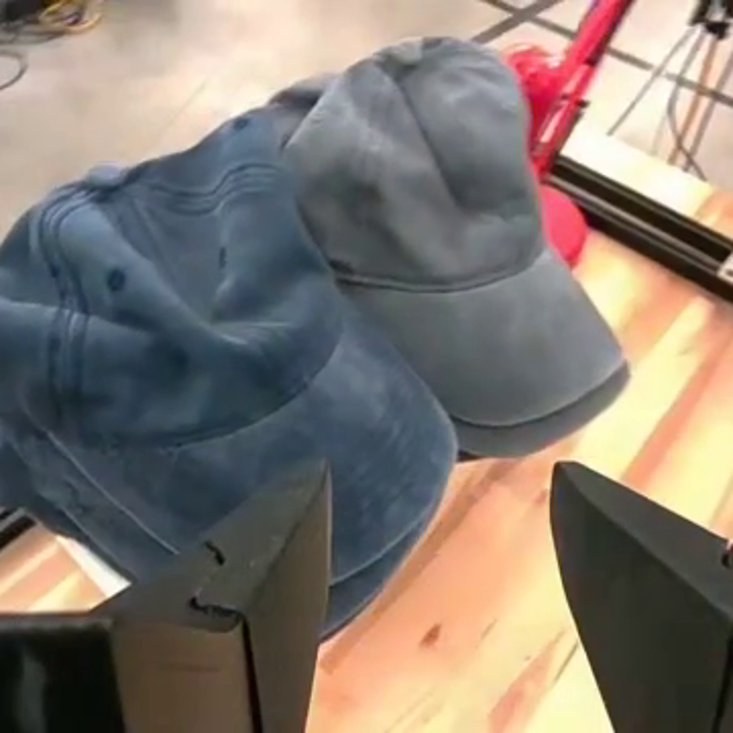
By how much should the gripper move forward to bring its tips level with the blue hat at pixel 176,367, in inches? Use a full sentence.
Moving straight along its axis, the tool tip reaches the level of the blue hat at pixel 176,367 after 5.4 in.
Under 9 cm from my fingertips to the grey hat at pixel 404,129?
no
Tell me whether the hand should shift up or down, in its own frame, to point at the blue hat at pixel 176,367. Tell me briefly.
Move the gripper down.
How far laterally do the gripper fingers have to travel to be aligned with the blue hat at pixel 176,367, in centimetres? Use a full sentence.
Taken left-right from the claw, the blue hat at pixel 176,367 is located 9.1 cm to the left.
